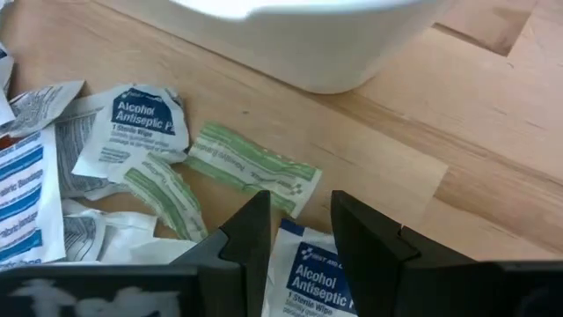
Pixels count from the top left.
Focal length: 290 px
Alignment to the green-striped packet at (x=225, y=157), two components please: lateral and vertical. Give it in mm.
=> left 33 mm and up 15 mm
Alignment to the blue-printed packet at (x=308, y=291), two components please: lateral and vertical. Give it in mm.
=> left 0 mm and down 31 mm
Alignment to the white packet at (x=32, y=238), two components please: lateral and vertical. Give it in mm.
=> left 104 mm and down 10 mm
how much further does the gripper need to advance to be level with the green-striped packet at (x=225, y=157)
Give it in mm.
=> 14 mm
From this vantage point, how far off is the white packet at (x=32, y=238)? Give it in mm.
=> 107 mm
